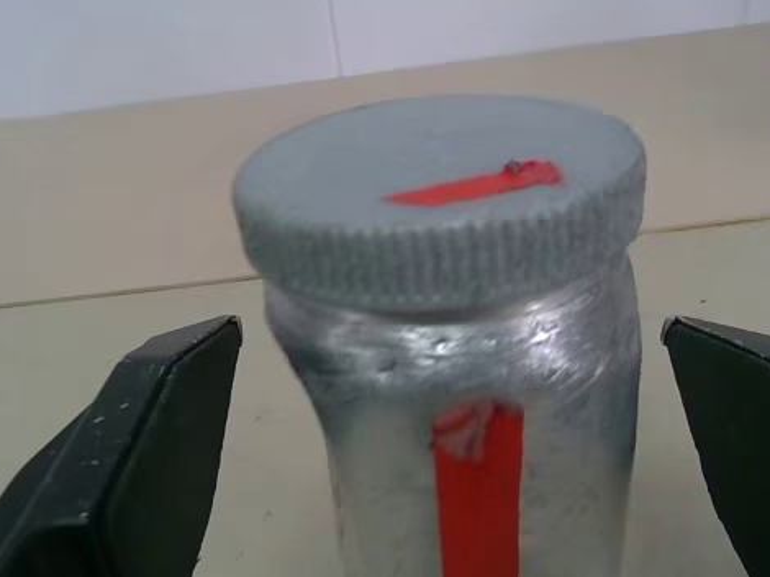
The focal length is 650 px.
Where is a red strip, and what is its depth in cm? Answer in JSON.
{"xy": [515, 176], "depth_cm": 6.1}
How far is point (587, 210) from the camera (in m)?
0.060
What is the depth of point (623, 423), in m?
0.080
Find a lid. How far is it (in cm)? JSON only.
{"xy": [336, 228], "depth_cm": 6.0}
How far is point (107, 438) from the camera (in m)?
0.064
